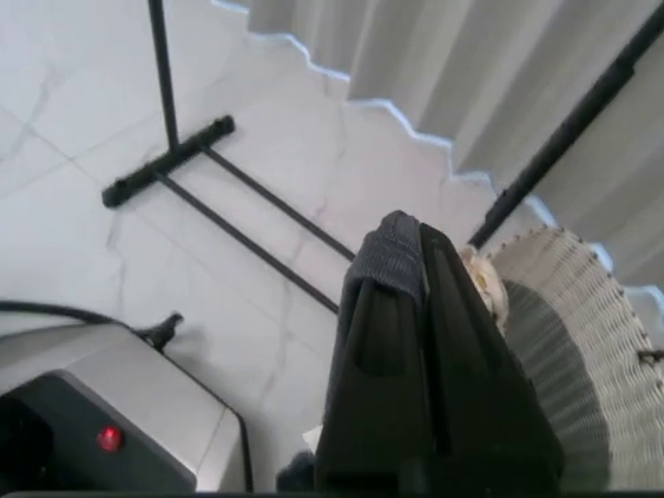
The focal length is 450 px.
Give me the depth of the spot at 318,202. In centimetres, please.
121.4 cm.
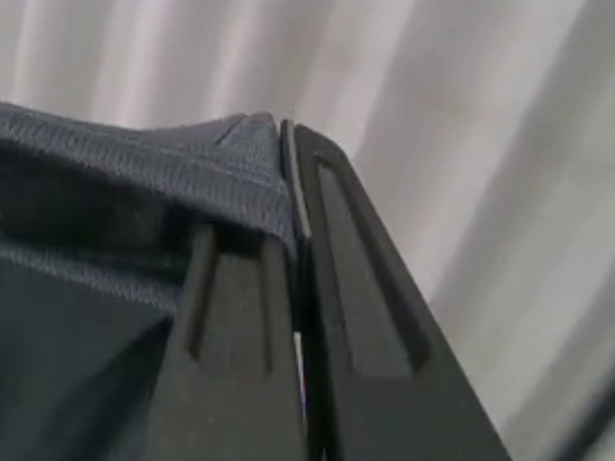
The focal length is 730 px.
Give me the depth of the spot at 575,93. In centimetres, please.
100.7 cm.
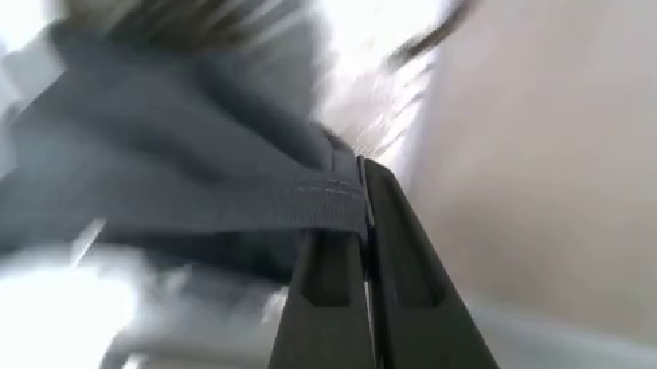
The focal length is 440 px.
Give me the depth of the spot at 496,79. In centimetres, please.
96.2 cm.
